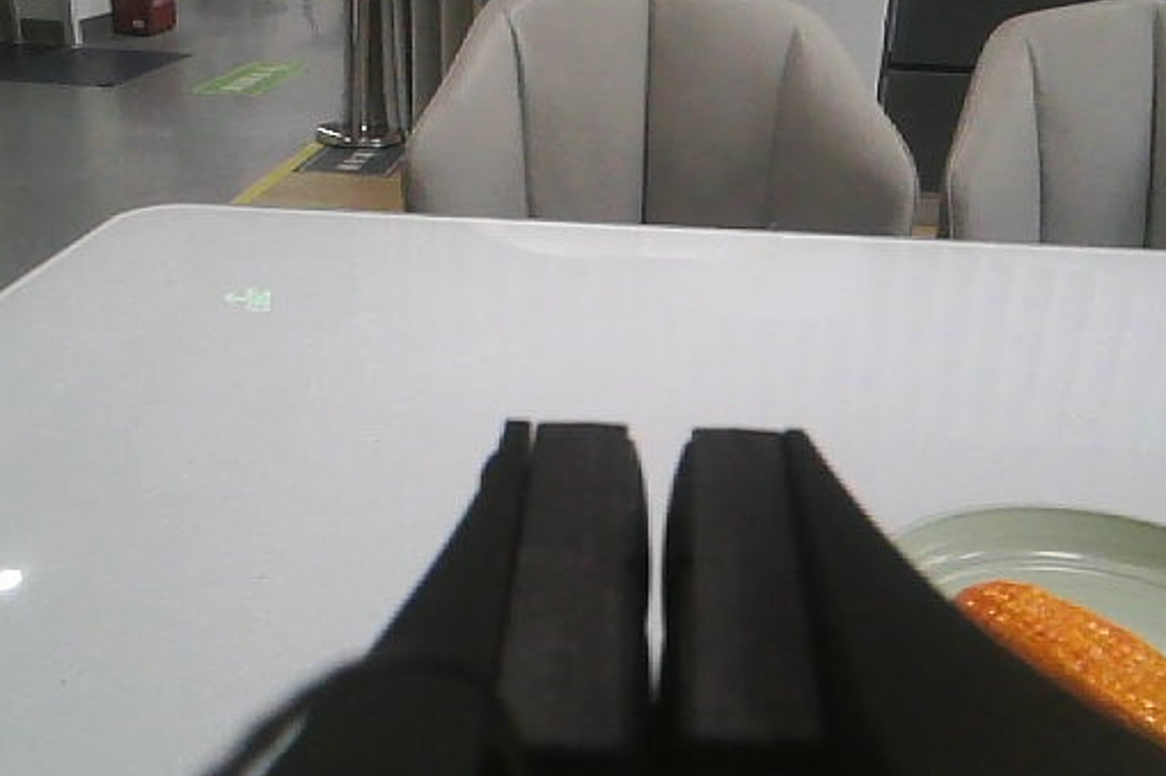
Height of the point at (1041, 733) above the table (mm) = 228
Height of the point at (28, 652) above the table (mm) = 0
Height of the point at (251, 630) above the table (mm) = 0
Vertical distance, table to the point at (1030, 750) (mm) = 228
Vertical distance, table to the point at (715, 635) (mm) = 221
